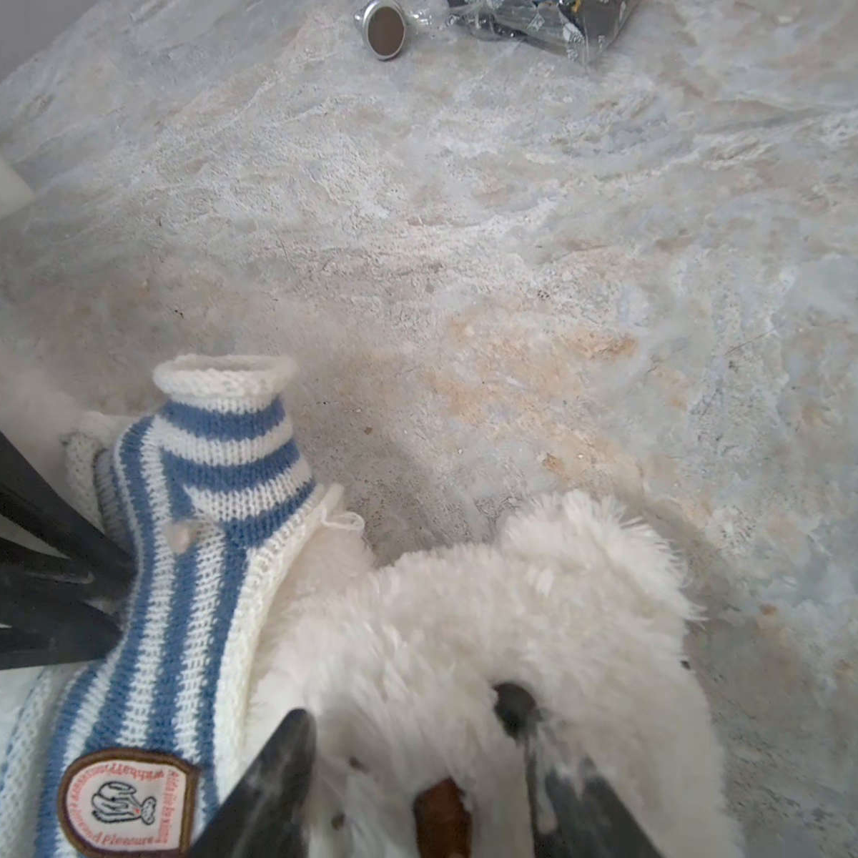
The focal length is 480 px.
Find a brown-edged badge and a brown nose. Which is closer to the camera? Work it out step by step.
Brown-edged badge: at (129, 810), depth ≈ 12.6 cm
Brown nose: at (440, 810), depth ≈ 8.8 cm
Comparison: 8.8 < 12.6
Closer to the camera: brown nose
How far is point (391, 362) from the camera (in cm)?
24.7
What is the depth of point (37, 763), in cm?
13.3
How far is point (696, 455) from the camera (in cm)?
20.1
